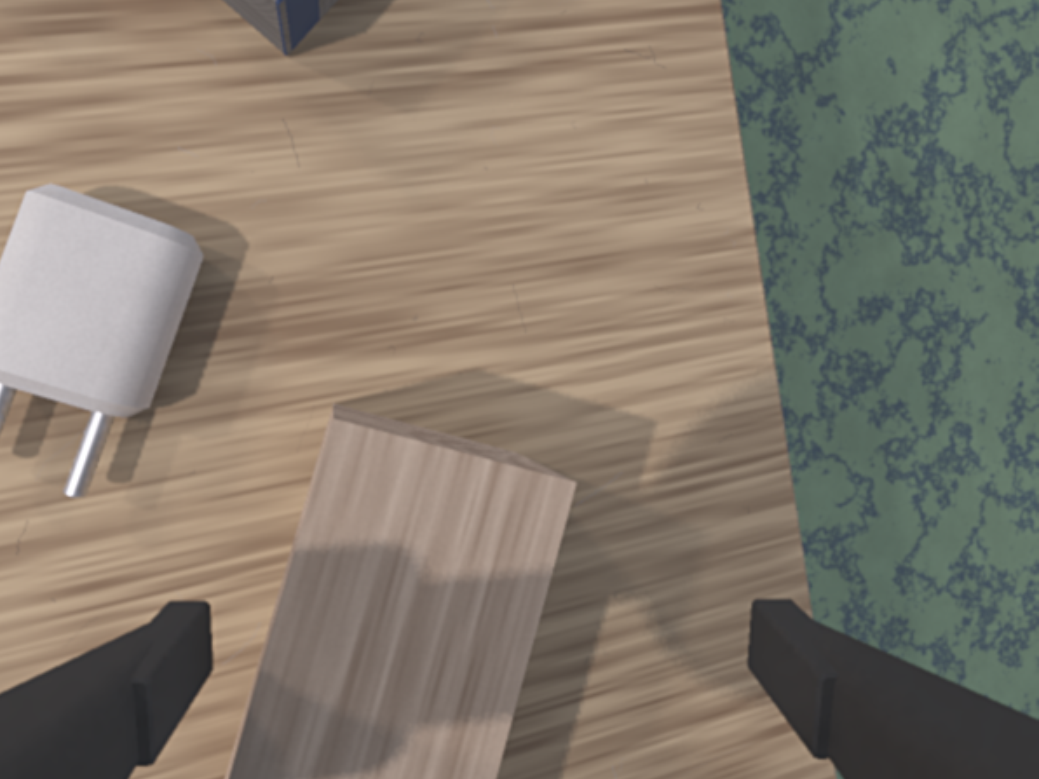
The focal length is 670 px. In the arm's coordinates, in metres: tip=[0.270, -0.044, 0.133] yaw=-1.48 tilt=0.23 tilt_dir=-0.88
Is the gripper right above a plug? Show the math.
Plug: at (79, 318)
Where the gripper would land: (446, 567)
Gap right in the image ≈ -0.075 m
Gap up in the image ≈ 0.058 m
Image right, in the arm's axes = (cos(yaw), sin(yaw)) = (cos(-1.48), sin(-1.48)) = (0.091, -0.996)
Image up, in the arm's axes = (-sin(yaw), cos(yaw)) = (0.996, 0.091)
Move = gap right · image right + gap up · image up = -0.075 · (0.091, -0.996) + 0.058 · (0.996, 0.091) = (0.051, 0.080) m
New position = tip + move = (0.270, -0.044) + (0.051, 0.080) = (0.321, 0.036) m
Length of the move = √(0.051² + 0.080²) = 0.095 m
Lined up (within 0.02 m)? 0.095 ≥ 0.02, so no
